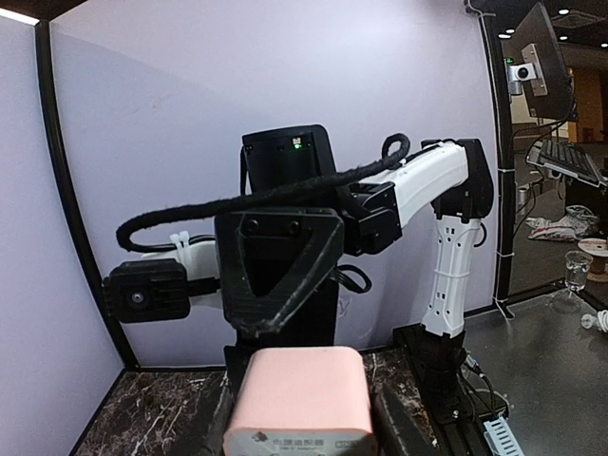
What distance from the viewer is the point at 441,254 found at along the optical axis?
0.469 metres

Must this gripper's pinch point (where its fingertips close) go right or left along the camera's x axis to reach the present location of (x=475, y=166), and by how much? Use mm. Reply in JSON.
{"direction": "right", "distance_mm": 244}

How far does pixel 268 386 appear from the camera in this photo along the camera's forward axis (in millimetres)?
86

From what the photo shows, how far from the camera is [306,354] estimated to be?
0.103 m

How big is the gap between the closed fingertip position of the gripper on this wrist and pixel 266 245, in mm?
84

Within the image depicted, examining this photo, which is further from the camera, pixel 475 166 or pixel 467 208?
pixel 467 208

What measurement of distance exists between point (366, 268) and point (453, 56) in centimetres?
50.5

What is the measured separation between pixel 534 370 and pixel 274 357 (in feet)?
2.198

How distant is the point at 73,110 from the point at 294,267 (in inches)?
30.30

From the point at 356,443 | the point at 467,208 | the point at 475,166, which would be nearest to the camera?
the point at 356,443

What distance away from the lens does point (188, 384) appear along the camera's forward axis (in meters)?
0.673

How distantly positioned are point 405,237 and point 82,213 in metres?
0.774

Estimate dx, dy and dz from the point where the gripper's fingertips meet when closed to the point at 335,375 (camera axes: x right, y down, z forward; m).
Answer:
(0.009, -0.010, -0.001)

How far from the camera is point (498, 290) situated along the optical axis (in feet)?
2.318

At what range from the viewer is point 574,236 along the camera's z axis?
2.351 metres

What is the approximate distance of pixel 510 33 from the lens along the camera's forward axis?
530 millimetres

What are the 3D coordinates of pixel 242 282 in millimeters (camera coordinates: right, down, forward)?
(-21, 21, 124)

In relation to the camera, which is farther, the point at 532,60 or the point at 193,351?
the point at 193,351

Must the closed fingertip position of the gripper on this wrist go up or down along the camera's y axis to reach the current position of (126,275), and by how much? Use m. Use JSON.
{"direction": "up", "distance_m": 0.026}

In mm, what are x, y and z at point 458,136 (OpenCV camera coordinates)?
(346, -198, 618)

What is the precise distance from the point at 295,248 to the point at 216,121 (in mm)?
539

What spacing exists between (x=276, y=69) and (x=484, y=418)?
2.476 ft

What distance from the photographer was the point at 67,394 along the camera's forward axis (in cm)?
53.4

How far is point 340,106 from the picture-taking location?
609 millimetres

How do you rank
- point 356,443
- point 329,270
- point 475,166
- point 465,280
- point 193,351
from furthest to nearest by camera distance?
1. point 193,351
2. point 465,280
3. point 475,166
4. point 329,270
5. point 356,443

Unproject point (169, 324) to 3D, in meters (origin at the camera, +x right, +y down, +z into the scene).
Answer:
(-0.324, 0.244, 0.767)
